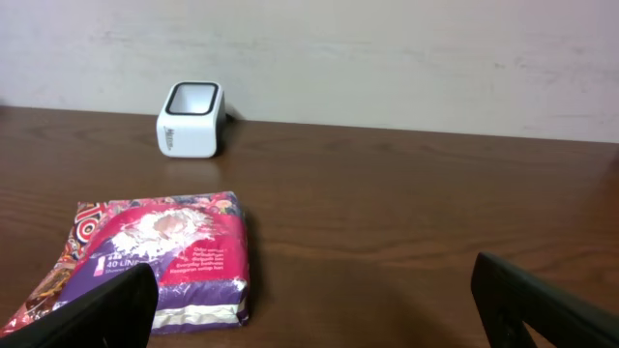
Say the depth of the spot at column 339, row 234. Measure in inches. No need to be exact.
14 inches
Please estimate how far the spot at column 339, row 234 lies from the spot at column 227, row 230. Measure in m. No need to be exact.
0.14 metres
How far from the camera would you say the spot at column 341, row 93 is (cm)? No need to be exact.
58 centimetres
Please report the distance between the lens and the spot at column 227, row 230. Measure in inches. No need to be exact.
11 inches
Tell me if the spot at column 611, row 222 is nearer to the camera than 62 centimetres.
yep
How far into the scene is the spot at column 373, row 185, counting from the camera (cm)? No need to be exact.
44 centimetres
